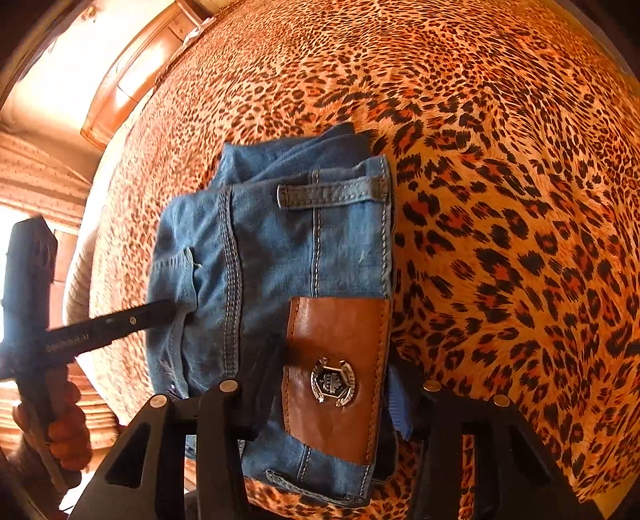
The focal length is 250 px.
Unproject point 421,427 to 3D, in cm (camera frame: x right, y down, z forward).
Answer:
(2.6, 4.3, 5.3)

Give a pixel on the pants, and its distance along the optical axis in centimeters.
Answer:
(272, 248), 13.5 centimeters

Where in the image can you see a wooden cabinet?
(132, 79)

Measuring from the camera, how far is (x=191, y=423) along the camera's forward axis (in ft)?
0.18

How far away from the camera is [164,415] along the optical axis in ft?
0.17

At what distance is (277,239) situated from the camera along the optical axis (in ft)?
0.44

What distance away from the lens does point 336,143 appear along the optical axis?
14.7cm

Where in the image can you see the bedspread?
(501,199)

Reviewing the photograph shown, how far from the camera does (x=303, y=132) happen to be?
196 mm

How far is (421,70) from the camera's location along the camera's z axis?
0.15 meters

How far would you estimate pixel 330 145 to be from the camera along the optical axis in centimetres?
14.7

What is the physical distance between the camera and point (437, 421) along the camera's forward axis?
0.05 m
